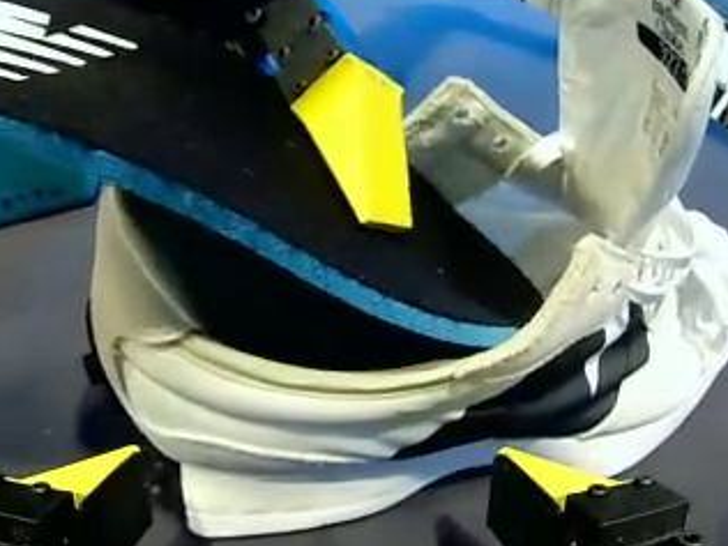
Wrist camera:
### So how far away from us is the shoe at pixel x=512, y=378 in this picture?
11.5 cm

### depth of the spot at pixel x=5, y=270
24.8 cm

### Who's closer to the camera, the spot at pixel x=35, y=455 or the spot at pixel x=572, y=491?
the spot at pixel x=572, y=491

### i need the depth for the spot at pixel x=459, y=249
13.1 cm

